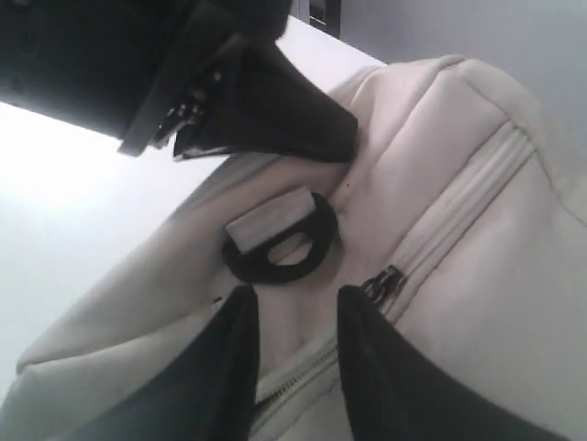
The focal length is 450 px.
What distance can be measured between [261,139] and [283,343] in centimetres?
7.6

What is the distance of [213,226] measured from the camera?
170 mm

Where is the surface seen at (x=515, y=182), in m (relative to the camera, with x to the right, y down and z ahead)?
(0.084, -0.007, 0.171)

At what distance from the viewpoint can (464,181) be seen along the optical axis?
0.171 m

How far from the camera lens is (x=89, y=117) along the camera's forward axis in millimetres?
144

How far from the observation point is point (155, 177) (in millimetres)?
377

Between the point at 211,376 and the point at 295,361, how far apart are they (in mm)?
94

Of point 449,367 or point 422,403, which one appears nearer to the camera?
point 422,403

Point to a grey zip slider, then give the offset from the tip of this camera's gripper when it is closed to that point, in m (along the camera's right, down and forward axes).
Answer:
(384, 286), offset (0.035, -0.001, 0.048)

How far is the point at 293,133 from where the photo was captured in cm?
17.2

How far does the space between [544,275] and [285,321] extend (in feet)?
0.307

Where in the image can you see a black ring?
(281, 254)

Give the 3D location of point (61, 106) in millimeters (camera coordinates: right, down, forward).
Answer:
(-70, -29, 139)

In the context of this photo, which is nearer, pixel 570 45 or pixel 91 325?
pixel 91 325

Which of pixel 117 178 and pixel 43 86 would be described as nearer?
pixel 43 86

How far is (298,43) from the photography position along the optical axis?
0.478 metres

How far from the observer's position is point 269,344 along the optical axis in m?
0.169

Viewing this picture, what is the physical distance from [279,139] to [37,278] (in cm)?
24.4

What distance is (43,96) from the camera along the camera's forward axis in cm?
13.6
